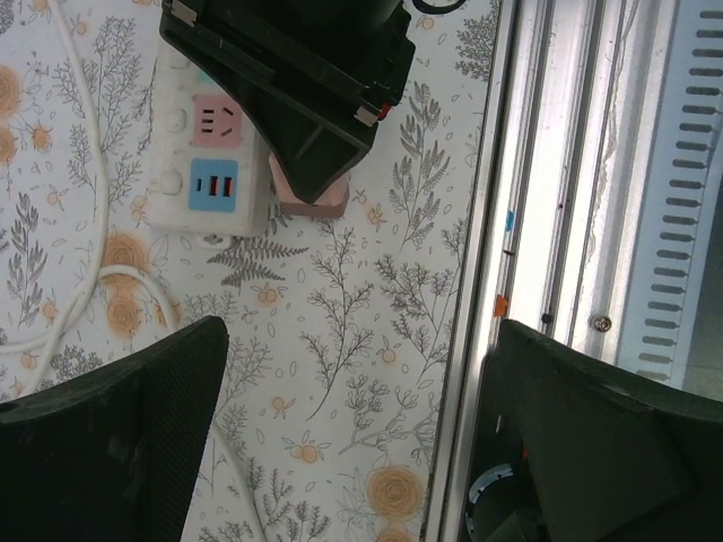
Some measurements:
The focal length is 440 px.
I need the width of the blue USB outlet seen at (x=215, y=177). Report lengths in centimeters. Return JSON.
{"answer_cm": 3.2}
